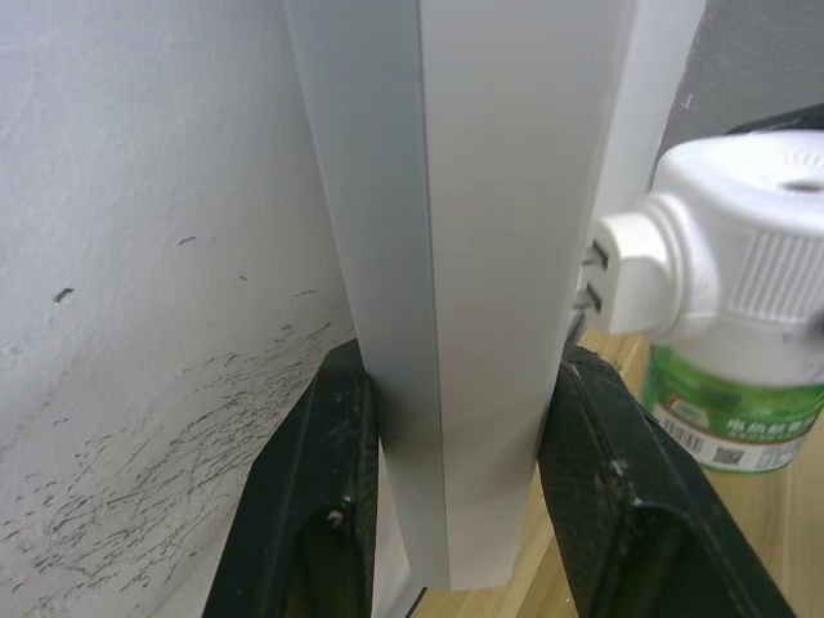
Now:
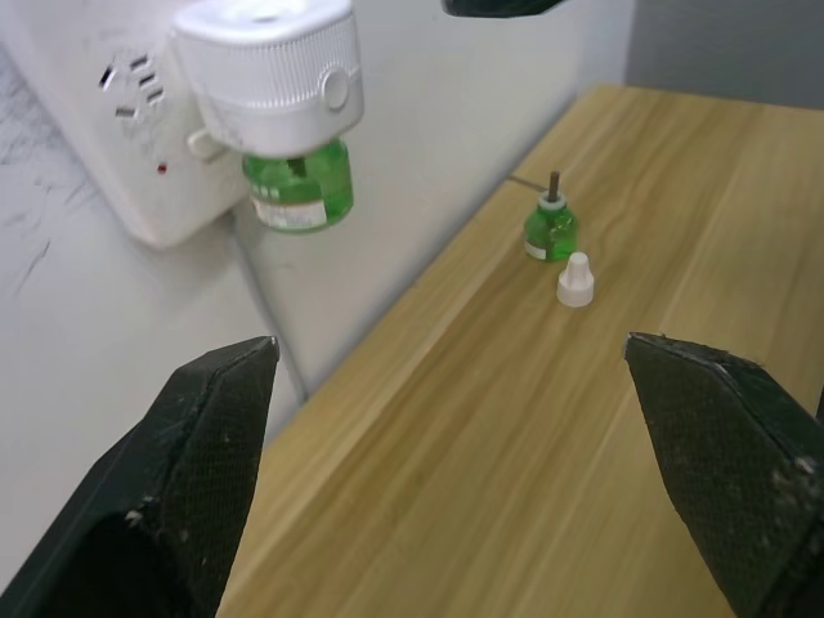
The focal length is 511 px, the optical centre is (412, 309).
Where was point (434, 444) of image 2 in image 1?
out of view
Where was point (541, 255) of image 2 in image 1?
hidden
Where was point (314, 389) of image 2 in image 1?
out of view
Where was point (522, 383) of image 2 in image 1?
out of view
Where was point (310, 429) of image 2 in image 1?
out of view
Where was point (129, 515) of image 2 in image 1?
on the gripper
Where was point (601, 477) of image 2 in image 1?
out of view
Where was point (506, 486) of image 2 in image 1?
out of view
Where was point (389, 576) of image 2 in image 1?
out of view
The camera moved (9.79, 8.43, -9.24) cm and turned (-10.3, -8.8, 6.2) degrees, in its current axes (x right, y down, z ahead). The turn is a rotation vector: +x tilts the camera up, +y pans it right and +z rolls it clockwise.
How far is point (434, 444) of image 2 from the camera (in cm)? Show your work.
Match in image 1: out of view, so can't triangulate
Estimated depth ≈ 35.4 cm
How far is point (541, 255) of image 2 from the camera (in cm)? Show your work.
Match in image 1: hidden, so can't triangulate
Estimated depth ≈ 44.0 cm
